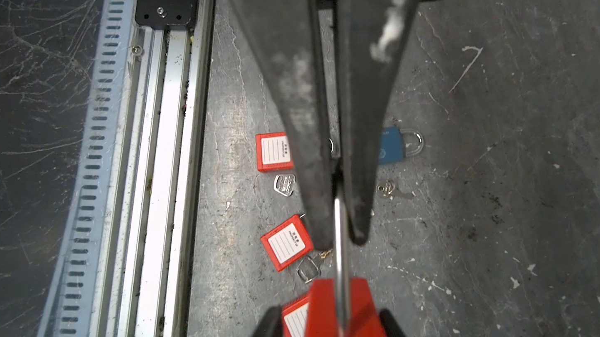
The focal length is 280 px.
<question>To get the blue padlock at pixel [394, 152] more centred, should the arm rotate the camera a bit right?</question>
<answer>yes</answer>
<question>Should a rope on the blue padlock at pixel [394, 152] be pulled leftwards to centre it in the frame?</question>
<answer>yes</answer>
